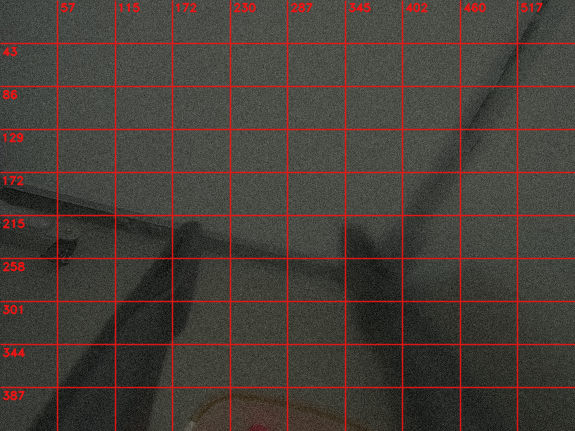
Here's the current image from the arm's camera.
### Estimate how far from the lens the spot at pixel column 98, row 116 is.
680 millimetres

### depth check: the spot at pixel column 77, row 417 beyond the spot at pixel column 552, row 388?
No

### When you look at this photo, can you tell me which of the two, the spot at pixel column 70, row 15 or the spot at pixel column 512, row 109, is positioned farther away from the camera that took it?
The spot at pixel column 512, row 109

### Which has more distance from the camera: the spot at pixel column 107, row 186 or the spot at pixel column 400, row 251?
The spot at pixel column 400, row 251

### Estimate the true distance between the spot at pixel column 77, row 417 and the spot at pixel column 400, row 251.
943 millimetres

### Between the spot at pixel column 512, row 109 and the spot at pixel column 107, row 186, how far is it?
905 millimetres

